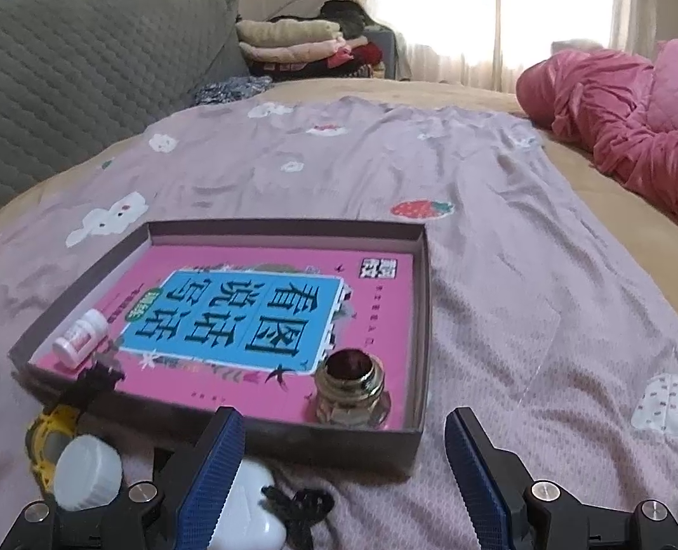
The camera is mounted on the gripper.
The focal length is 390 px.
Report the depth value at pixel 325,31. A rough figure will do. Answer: 66 in
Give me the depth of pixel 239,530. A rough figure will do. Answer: 6 in
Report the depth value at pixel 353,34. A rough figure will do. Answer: 83 in
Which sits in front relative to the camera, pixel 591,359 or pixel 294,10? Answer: pixel 591,359
